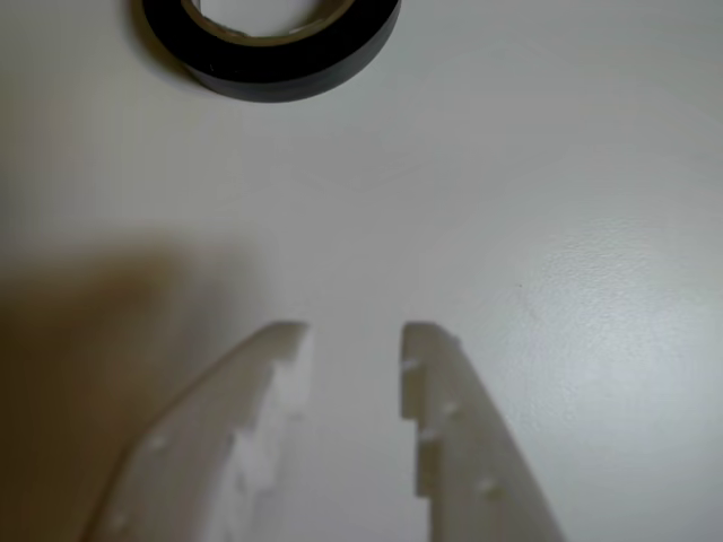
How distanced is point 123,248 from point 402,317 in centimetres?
15.7

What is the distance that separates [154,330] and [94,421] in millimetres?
57

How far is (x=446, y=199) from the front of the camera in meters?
0.151

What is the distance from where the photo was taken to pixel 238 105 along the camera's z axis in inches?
6.21

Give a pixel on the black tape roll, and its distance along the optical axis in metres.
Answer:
(275, 51), 0.145 metres

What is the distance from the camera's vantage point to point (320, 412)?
14.3 cm

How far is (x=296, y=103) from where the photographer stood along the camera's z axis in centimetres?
15.7

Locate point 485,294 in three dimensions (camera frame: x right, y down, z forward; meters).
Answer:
(0.069, 0.012, 0.147)

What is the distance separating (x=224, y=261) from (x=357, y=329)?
0.265 feet

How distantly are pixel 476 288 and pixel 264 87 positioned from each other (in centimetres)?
15.5

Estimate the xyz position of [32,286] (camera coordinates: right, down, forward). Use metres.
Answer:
(-0.178, 0.008, 0.151)

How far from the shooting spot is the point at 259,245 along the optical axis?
0.151 meters

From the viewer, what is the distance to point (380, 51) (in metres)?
0.158

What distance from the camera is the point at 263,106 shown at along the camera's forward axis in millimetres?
158

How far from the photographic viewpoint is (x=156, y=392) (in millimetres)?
146
